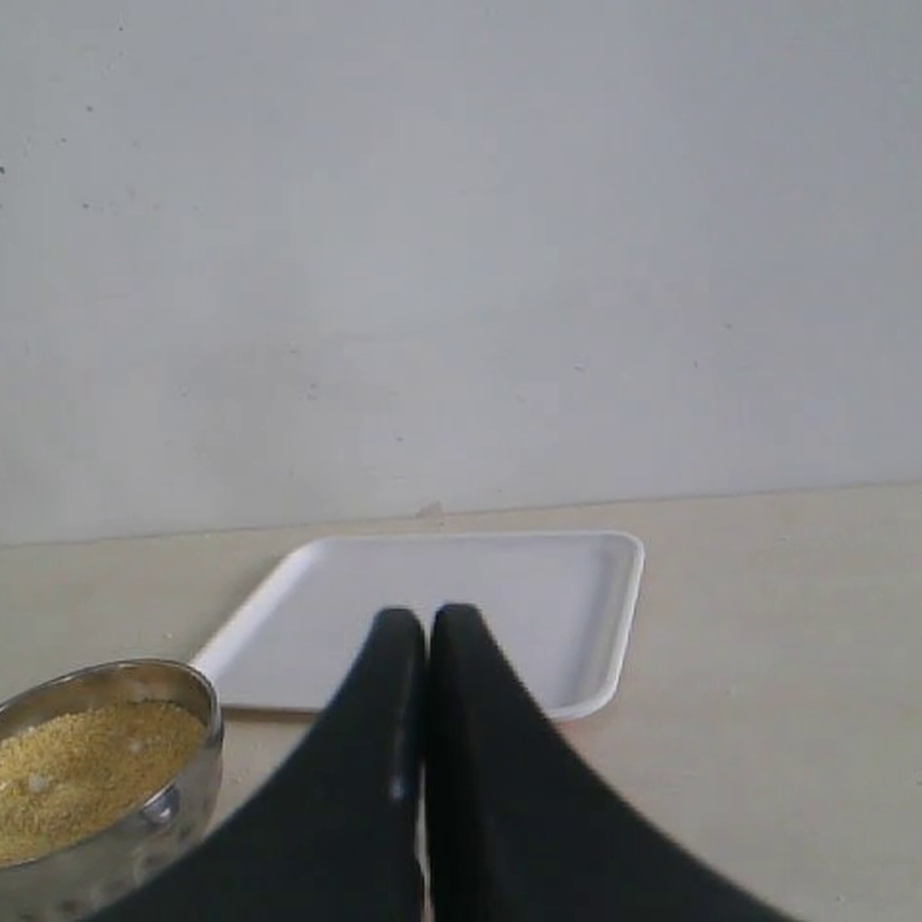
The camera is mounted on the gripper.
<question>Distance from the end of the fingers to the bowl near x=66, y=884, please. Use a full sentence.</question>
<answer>The straight-line distance between the gripper tips and the bowl near x=66, y=884 is 32.6cm.</answer>
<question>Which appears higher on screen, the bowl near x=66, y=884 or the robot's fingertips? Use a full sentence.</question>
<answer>In the photo, the robot's fingertips appear higher than the bowl near x=66, y=884.</answer>
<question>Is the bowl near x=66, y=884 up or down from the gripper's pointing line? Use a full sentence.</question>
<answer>In the tool frame, pointing straight at the bowl near x=66, y=884 requires the gripper to move down.</answer>
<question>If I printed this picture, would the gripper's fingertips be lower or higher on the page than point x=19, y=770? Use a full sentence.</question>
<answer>In the picture, the gripper's fingertips appear higher than point x=19, y=770.</answer>
